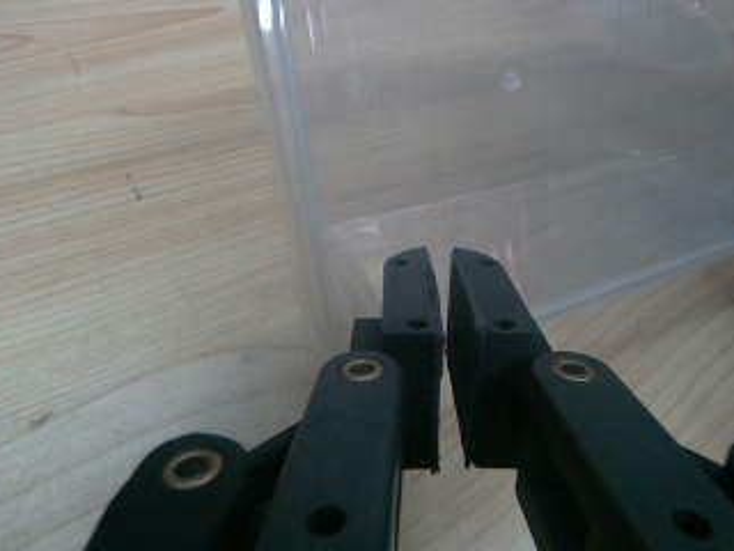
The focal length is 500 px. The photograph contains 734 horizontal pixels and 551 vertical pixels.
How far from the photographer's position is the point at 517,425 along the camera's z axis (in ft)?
0.258

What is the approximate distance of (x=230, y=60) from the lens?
20.0 centimetres

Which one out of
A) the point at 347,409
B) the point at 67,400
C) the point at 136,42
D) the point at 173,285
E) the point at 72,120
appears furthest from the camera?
the point at 136,42

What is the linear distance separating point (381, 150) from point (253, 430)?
10.9 centimetres

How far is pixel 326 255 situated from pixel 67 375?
0.074m

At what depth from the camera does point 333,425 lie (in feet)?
0.205

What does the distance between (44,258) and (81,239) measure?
0.034 feet

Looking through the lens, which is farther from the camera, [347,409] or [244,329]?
[244,329]

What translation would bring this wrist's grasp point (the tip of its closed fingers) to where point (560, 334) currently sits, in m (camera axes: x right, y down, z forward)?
(0.043, 0.016, 0.037)

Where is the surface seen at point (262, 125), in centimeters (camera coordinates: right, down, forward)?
(-3.7, -5.4, 18.1)

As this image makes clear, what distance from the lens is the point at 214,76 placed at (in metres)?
0.193

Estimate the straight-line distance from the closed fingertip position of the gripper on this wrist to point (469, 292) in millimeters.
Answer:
20

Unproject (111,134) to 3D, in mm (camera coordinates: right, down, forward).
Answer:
(-85, -47, 170)

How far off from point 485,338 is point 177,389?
0.083 m

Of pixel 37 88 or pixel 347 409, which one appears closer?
pixel 347 409

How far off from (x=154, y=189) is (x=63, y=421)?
0.073 metres

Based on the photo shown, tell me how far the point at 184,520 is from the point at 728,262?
19.4 cm

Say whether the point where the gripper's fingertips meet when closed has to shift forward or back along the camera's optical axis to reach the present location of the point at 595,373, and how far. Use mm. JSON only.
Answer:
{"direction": "back", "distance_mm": 40}

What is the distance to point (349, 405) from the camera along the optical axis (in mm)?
66

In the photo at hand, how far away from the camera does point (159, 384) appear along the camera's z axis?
126mm

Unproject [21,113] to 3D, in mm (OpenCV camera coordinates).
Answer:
(-114, -54, 170)

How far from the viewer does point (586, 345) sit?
146 millimetres

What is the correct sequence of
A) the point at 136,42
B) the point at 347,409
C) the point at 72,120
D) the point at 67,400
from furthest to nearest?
the point at 136,42 → the point at 72,120 → the point at 67,400 → the point at 347,409

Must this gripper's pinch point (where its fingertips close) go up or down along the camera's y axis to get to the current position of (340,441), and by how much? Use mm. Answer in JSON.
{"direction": "down", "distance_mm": 18}

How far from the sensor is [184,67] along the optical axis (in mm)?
194

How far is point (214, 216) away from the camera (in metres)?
0.156

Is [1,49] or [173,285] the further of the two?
[1,49]
